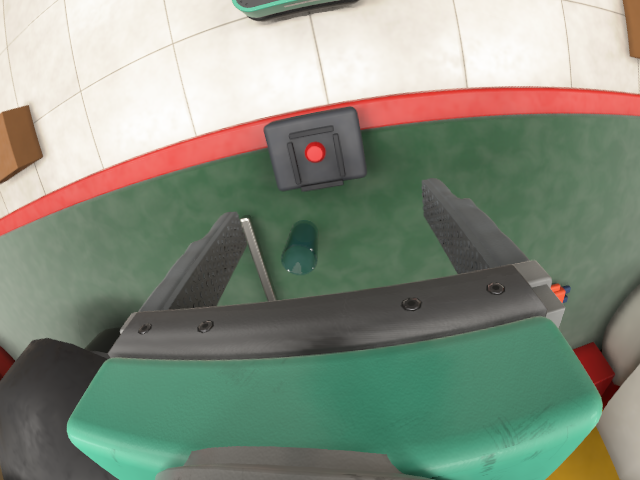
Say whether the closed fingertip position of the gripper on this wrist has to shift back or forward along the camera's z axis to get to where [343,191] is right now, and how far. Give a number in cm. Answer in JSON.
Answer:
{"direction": "forward", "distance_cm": 30.5}

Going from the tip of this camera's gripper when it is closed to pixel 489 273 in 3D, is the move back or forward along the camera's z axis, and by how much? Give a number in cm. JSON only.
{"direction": "back", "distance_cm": 11.5}

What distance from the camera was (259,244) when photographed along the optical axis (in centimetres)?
53.4

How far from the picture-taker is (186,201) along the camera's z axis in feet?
1.672

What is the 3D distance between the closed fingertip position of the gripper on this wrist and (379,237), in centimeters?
35.3

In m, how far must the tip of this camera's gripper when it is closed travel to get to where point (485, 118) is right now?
0.389

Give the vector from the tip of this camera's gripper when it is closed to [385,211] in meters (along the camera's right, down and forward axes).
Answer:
(0.101, -0.030, 0.318)

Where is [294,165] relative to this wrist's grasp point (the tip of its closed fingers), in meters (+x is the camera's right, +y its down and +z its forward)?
(-0.041, -0.085, 0.231)

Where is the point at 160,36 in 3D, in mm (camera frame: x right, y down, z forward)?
(-702, -896, 1057)

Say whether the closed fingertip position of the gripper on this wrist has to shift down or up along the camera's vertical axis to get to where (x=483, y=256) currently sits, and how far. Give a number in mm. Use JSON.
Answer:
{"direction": "down", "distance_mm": 21}

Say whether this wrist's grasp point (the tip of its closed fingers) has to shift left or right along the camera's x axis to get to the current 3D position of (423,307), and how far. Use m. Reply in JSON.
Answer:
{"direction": "right", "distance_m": 0.017}

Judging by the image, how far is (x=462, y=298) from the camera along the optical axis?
6.5 cm

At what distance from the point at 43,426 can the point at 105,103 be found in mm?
1471

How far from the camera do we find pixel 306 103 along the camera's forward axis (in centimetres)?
120.3

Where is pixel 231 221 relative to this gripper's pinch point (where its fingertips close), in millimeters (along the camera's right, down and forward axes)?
(-57, 5, -8)

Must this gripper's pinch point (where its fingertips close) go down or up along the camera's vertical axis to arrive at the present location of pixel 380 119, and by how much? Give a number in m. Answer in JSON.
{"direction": "up", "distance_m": 0.165}

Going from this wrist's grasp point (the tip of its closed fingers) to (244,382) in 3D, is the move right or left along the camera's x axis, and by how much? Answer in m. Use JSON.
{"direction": "left", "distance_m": 0.021}

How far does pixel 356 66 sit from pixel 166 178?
95.3 cm

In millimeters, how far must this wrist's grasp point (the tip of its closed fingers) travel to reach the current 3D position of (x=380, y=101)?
321

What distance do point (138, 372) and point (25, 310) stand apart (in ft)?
3.857
